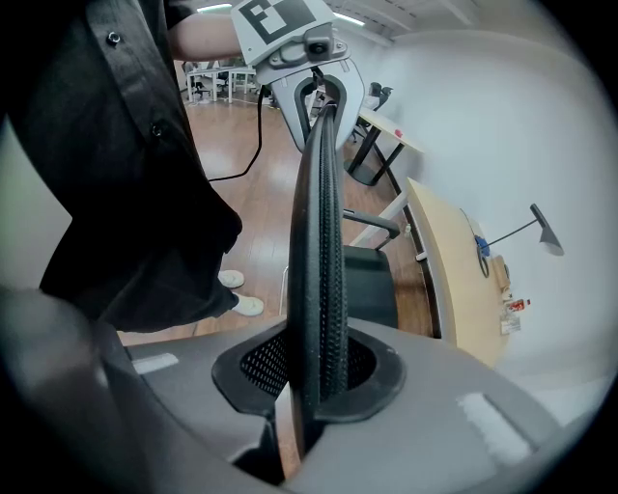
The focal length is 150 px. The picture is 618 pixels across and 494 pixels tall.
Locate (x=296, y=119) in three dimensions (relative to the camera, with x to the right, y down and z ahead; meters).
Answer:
(-0.018, -0.141, 0.134)

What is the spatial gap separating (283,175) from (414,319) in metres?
1.989

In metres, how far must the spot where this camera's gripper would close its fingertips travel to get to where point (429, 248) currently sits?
0.628

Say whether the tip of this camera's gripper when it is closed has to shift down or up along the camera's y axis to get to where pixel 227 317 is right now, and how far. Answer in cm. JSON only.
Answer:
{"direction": "down", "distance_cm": 42.1}

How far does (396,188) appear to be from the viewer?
1972 mm

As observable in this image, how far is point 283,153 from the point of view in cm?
162.2

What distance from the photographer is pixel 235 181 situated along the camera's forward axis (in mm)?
1243

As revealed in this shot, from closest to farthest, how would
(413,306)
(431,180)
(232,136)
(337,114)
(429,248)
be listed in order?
(337,114) < (429,248) < (413,306) < (431,180) < (232,136)

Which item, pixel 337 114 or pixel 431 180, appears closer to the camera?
pixel 337 114

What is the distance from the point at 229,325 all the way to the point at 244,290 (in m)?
0.246

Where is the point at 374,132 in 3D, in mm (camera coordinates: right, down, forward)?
(704, -1275, 1363)

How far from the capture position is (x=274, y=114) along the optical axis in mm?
2163

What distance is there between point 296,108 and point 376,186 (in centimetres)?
207.2

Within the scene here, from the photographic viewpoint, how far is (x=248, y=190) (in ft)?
4.071

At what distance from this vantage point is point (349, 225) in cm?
138.9

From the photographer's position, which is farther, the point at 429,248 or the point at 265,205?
the point at 265,205

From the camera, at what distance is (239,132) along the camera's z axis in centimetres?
165.5

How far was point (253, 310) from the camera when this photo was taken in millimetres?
828

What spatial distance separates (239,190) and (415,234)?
201.9 centimetres

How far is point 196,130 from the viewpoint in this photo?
4.928 feet

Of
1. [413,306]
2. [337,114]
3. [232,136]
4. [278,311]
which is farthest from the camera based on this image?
[232,136]

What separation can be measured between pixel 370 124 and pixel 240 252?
3.122m

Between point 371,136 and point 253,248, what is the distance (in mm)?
1758

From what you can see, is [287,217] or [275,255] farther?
[287,217]

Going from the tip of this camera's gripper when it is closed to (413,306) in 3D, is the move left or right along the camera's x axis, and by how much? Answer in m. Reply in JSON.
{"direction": "right", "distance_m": 1.008}

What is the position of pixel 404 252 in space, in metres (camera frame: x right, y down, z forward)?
(1.014, 0.101, 1.464)

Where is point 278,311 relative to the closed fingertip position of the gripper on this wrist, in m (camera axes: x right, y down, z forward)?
(-0.221, 0.398, 0.790)
